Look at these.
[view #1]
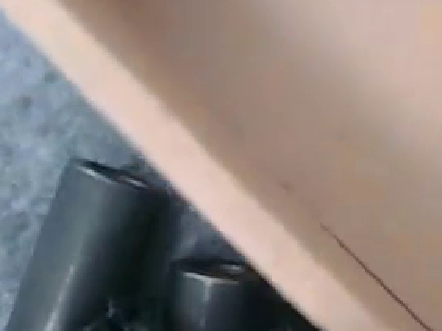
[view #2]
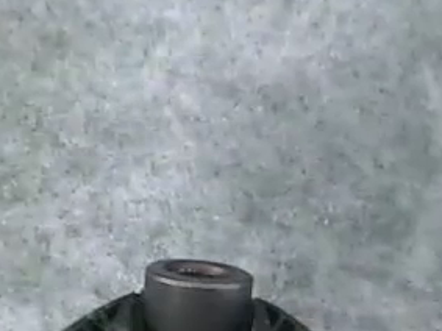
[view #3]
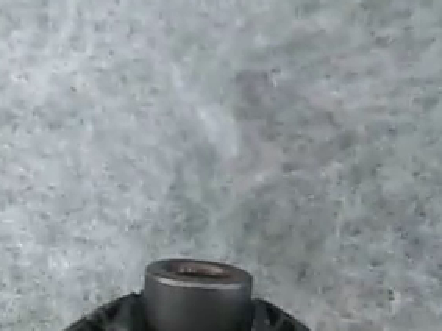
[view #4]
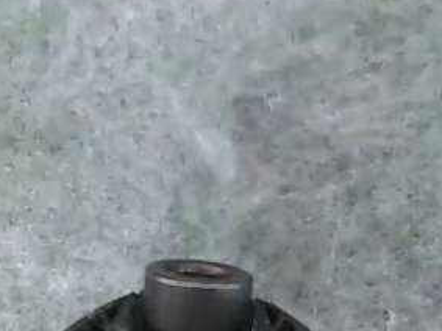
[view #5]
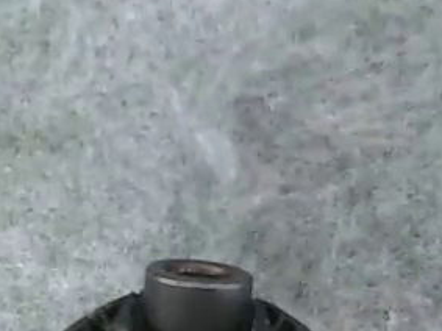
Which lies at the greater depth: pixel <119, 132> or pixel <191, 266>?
Pixel <119, 132>

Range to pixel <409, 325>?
15.0 cm

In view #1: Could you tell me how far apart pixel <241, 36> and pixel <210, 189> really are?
3.7 cm

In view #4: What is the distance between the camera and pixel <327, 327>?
15.0 cm

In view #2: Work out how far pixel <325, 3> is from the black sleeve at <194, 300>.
6.8 cm

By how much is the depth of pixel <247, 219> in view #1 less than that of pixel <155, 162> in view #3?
6.2 cm

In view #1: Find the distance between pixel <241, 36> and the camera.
11.5 cm

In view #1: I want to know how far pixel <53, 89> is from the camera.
12.0 cm

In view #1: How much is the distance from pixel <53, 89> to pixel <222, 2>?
3.2 cm

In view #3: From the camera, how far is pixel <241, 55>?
14.7 cm

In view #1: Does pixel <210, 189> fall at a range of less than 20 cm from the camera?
Yes

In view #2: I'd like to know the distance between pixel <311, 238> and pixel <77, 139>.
5.4 cm

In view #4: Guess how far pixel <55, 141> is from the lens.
15.1 cm

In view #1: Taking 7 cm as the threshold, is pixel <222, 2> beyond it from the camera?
Yes

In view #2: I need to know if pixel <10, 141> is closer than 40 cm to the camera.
Yes

